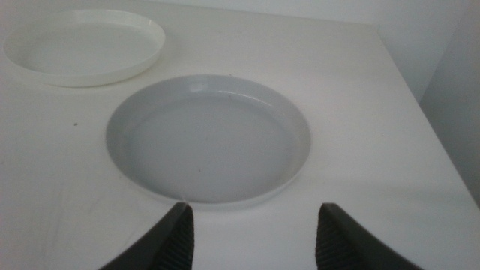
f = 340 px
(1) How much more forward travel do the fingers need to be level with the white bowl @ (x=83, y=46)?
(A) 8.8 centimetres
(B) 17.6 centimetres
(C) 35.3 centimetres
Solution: C
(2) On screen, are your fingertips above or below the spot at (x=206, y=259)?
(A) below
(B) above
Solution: B
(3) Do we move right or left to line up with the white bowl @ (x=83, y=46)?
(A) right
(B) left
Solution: B
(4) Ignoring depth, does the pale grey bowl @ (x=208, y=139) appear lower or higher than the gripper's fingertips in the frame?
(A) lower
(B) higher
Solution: B
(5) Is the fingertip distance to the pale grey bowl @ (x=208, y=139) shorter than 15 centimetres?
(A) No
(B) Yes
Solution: A
